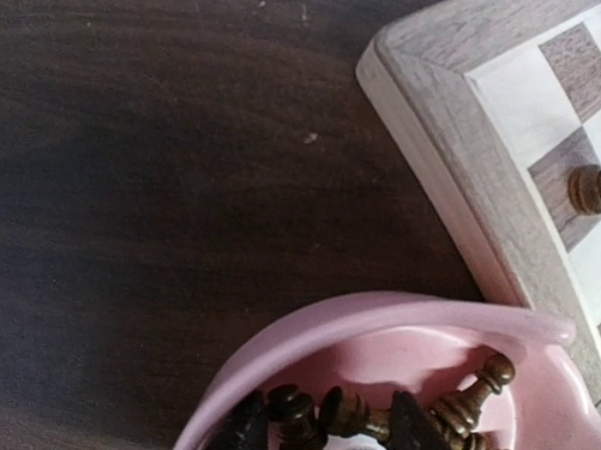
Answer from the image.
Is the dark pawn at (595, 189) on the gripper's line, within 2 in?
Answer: no
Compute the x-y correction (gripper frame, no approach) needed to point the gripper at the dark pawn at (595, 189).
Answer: 7.9 cm to the right, then 4.8 cm up
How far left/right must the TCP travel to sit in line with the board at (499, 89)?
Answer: 5.0 cm to the right
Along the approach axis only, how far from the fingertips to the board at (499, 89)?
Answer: 5.0 cm
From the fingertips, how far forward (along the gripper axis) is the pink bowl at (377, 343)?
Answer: 1.8 cm
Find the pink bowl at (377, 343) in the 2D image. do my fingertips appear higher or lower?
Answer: lower
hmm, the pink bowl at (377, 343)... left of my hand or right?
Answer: right
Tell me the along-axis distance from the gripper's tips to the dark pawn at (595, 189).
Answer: 3.2 cm
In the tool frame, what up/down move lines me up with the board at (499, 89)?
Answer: 7.1 cm up
